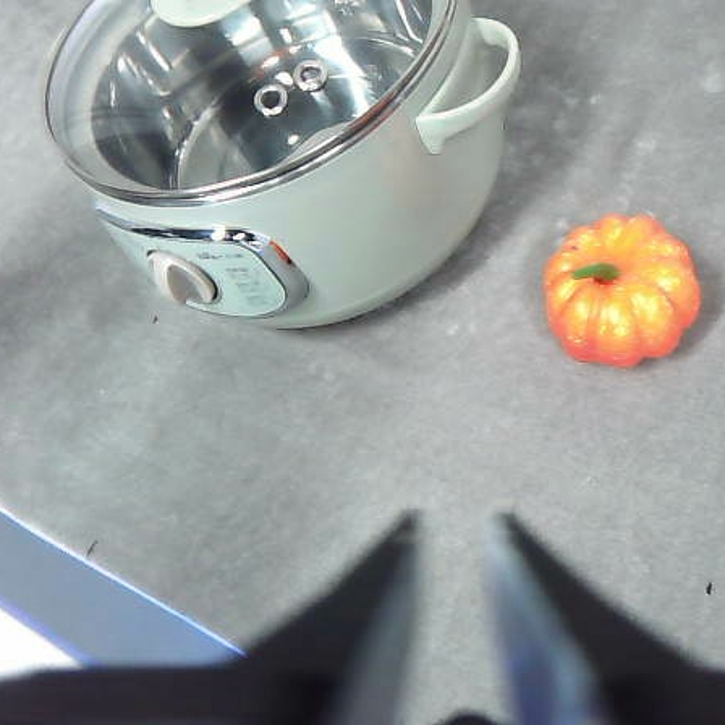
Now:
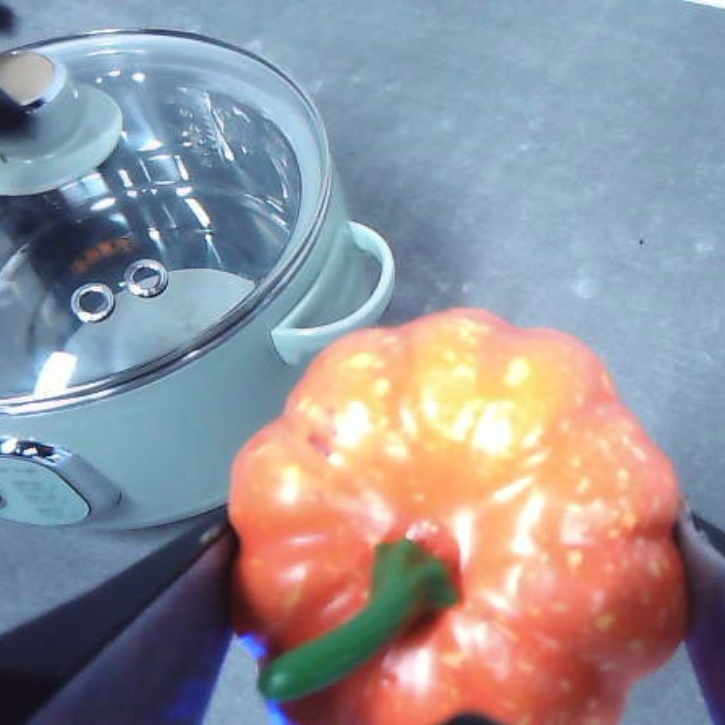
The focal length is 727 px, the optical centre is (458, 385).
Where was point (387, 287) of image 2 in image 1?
[512, 71]
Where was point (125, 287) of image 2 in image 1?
[294, 84]
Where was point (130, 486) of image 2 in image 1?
[314, 274]
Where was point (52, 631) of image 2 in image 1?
on the gripper
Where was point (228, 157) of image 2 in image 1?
out of view
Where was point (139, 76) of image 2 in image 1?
out of view
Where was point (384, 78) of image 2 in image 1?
out of view
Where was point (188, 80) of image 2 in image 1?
out of view
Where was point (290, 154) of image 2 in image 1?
out of view
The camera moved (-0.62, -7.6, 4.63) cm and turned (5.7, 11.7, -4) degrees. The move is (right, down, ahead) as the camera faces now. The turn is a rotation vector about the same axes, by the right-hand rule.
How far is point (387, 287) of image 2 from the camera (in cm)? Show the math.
In image 1: (512, 71)
Lens distortion: small
Without the rotation = (512, 71) rotated by (-5.7, -11.7, 4) degrees = (382, 152)
Parallax in y = 152 - 287 = -135 px
Pixels from centre = 152 - 385 = -233 px
Depth = (focal length * move down - pixels from centre * move ahead) / parallax = (727 * (-7.6) - (-233) * 4.63) / (-135) = (-5525.2 - (-1078.79)) / (-135) = -4446.41 / (-135) = 32.9 cm
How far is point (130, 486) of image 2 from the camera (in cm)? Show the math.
In image 1: (314, 274)
Lens distortion: small
Without the rotation = (314, 274) rotated by (-5.7, -11.7, 4) degrees = (160, 327)
Parallax in y = 327 - 486 = -159 px
Pixels from centre = 327 - 385 = -58 px
Depth = (focal length * move down - pixels from centre * move ahead) / parallax = (727 * (-7.6) - (-58) * 4.63) / (-159) = (-5525.2 - (-268.54)) / (-159) = -5256.66 / (-159) = 33.1 cm
